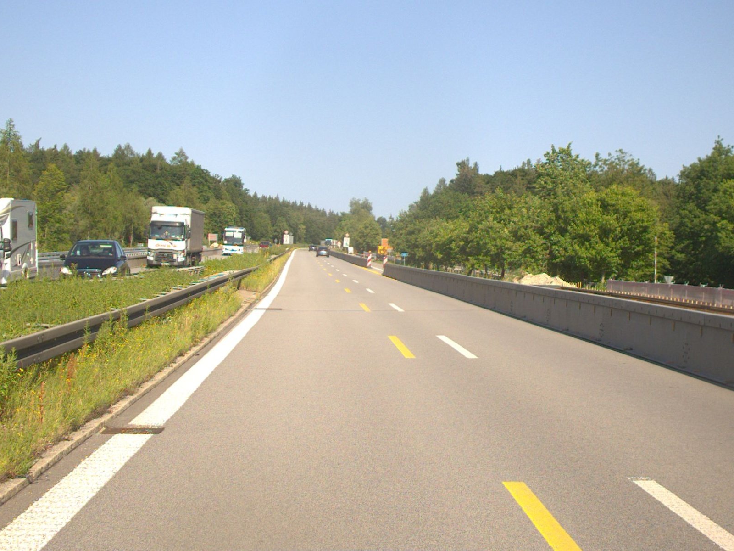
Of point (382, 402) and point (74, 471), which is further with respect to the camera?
point (382, 402)

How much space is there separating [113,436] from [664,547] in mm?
5922

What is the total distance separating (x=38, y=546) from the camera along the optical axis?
811 cm

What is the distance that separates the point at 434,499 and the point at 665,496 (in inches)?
57.9

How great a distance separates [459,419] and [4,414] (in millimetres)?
4610

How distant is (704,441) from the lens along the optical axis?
12.8 metres

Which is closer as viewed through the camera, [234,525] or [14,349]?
[234,525]

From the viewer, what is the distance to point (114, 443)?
1233 centimetres

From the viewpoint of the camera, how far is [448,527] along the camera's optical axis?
344 inches

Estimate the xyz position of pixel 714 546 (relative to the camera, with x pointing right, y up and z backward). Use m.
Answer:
(1.80, -1.40, -8.19)

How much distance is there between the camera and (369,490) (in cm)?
1016

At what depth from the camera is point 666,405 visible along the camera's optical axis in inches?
624

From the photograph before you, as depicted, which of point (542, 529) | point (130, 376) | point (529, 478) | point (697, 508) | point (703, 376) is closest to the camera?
point (542, 529)

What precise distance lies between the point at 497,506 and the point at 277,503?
4.39 ft

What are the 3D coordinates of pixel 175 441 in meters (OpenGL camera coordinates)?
(-1.53, -1.32, -12.51)

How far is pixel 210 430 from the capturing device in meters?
13.5

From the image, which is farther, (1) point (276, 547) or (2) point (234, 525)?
(2) point (234, 525)

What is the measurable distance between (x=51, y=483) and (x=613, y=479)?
12.2 ft

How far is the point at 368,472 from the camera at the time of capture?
430 inches

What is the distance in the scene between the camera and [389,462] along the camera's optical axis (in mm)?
11493

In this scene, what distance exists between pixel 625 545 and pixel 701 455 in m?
3.83

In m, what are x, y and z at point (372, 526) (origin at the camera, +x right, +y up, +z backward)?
(0.03, -1.38, -8.71)

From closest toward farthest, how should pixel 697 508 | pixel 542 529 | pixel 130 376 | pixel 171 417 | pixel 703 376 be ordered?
pixel 542 529
pixel 697 508
pixel 171 417
pixel 130 376
pixel 703 376
